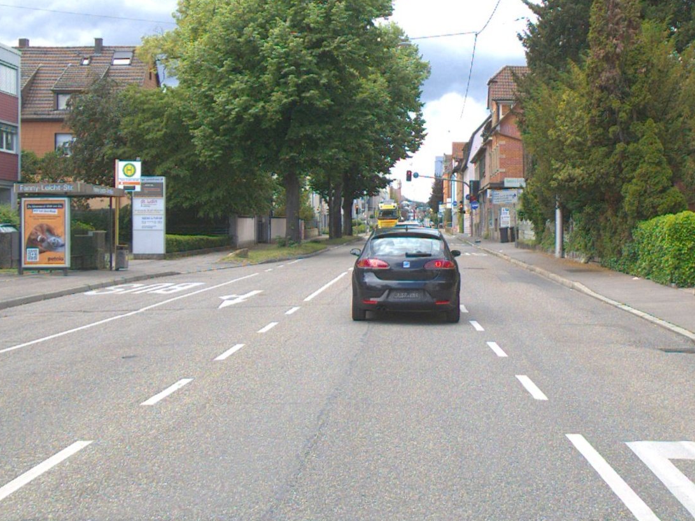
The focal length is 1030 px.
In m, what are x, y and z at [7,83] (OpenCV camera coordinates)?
(-18.38, -9.19, 56.62)

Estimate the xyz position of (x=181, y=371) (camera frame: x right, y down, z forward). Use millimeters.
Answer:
(-1756, 1114, 11046)

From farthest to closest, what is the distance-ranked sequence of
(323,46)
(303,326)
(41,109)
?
(41,109) > (323,46) > (303,326)

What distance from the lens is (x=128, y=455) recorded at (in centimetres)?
688

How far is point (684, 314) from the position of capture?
1735 centimetres

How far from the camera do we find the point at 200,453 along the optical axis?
22.2 feet

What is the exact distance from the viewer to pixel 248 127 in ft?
161

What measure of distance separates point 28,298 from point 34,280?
478 centimetres

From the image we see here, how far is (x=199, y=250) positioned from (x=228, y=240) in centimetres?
714

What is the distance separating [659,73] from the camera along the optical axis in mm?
28598

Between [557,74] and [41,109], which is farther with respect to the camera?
[41,109]

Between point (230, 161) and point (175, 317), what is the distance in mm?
37986

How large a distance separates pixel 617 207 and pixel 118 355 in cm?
1944

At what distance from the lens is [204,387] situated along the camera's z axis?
9.80 metres

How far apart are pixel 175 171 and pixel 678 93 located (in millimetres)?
31184

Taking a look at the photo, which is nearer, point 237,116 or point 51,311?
point 51,311

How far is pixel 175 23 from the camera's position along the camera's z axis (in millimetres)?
64065

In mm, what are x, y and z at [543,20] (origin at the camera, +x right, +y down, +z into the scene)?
(6894, -8090, 35625)

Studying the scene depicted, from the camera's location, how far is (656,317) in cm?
1701

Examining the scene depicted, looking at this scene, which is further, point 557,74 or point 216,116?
point 216,116

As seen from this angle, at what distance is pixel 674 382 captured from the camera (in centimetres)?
1010

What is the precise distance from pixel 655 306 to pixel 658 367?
805 centimetres

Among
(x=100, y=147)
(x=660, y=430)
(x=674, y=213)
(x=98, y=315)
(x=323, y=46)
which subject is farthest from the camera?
(x=100, y=147)
